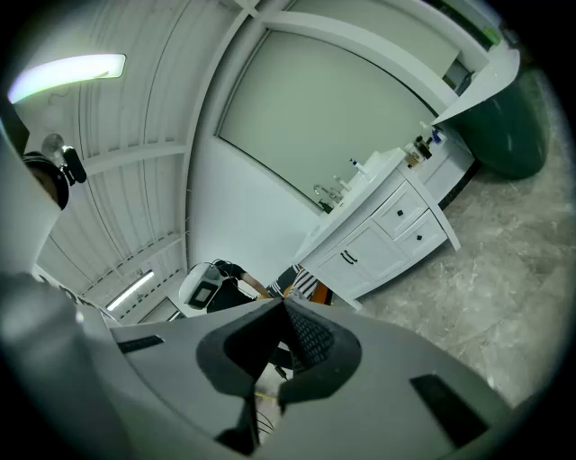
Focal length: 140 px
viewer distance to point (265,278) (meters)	2.17
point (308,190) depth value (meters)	1.44
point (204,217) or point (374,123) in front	point (374,123)
